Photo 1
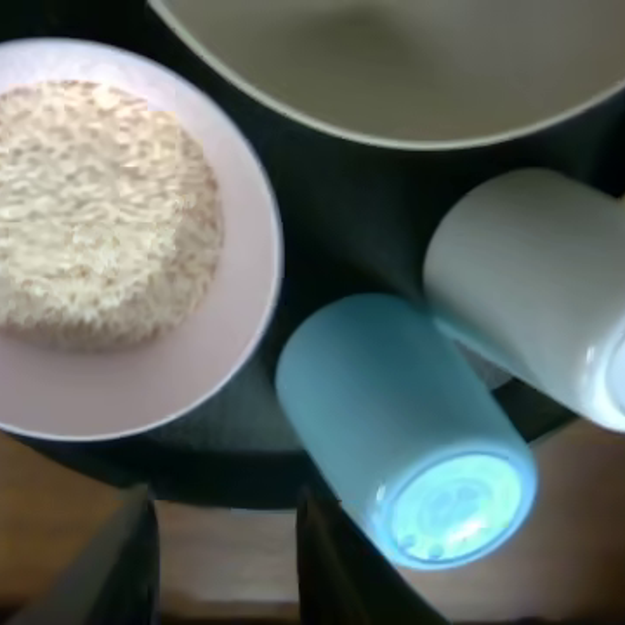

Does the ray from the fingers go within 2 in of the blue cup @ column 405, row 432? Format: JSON {"value": false}
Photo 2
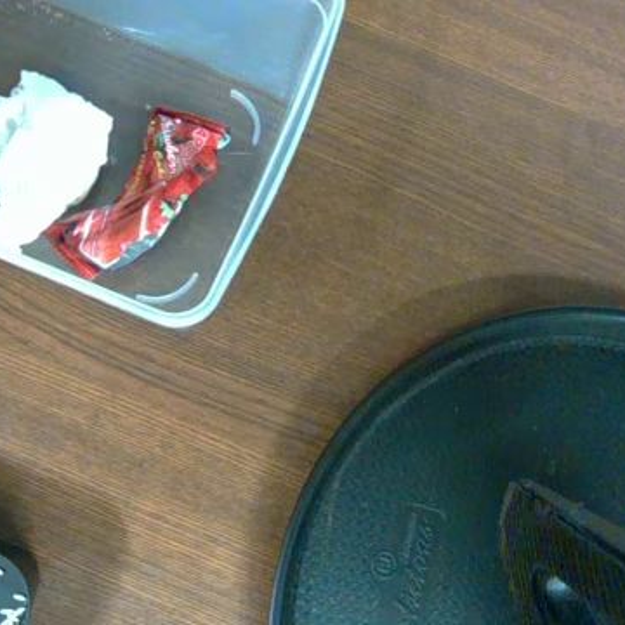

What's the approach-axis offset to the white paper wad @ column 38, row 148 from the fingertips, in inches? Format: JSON {"value_in": 9.7}
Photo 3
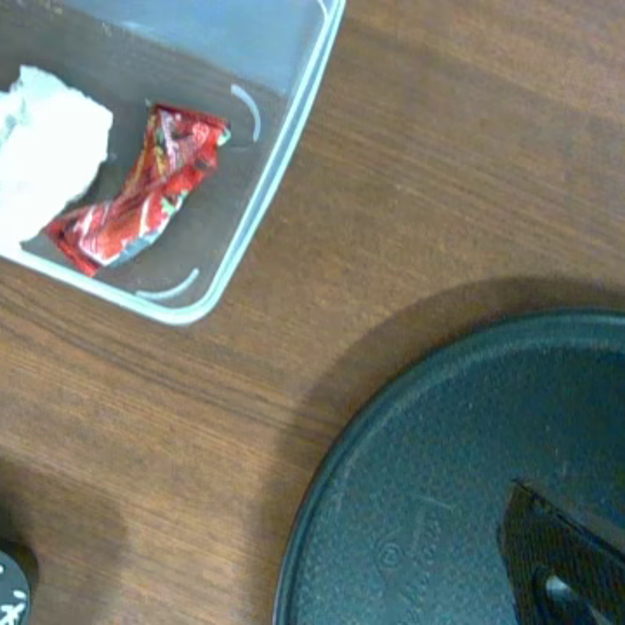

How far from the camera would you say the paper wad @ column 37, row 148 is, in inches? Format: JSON {"value_in": 12.1}
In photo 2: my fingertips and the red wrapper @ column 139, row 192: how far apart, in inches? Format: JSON {"value_in": 9.4}
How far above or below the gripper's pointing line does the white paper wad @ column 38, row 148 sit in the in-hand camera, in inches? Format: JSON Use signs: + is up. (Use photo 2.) {"up_in": 0.7}
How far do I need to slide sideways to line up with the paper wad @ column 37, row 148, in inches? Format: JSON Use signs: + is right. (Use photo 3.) {"right_in": -4.2}
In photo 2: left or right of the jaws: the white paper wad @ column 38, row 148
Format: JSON {"value": "left"}
